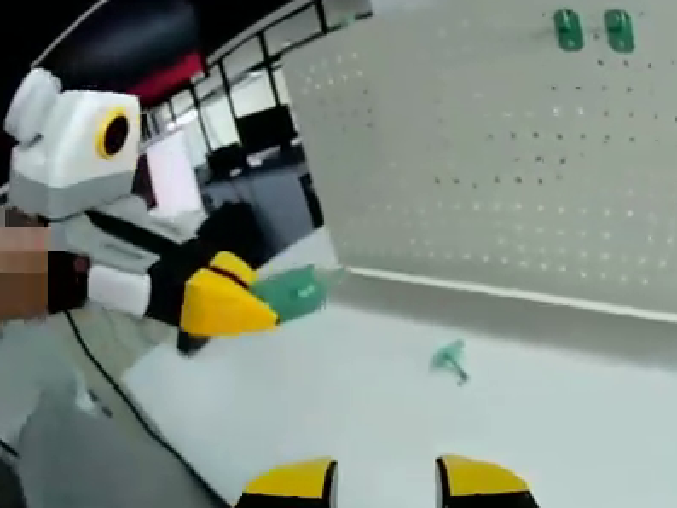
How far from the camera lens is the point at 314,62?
45.9 cm

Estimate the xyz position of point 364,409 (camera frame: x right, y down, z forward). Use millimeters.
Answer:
(23, 154, 334)

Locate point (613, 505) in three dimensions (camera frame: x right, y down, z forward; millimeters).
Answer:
(192, 177, 153)

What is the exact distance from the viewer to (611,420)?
21.8cm

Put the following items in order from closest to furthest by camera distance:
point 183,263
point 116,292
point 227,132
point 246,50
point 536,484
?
point 116,292, point 183,263, point 536,484, point 246,50, point 227,132

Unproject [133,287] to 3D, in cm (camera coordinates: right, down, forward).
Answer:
(-9.4, 1.3, 14.6)

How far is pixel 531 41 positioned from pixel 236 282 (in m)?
0.34

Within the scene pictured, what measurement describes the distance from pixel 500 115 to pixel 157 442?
55.4 centimetres

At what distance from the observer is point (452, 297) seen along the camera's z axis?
0.46 meters

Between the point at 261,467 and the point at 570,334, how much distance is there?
0.35 metres

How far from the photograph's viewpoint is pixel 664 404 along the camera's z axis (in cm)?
20.1

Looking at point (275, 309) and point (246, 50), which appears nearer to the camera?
point (275, 309)

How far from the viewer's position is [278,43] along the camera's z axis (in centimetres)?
402.4

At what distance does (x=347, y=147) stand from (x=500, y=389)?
14.50 inches

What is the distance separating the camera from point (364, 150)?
1.568 feet

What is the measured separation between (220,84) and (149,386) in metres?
5.30

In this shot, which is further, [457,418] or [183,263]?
[457,418]

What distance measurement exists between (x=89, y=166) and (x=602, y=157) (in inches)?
16.09

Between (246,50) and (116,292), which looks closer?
(116,292)

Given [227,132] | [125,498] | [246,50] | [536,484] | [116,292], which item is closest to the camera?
[116,292]

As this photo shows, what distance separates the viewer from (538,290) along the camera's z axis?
39.6 cm

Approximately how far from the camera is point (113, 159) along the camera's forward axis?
169 mm

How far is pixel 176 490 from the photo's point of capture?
301mm
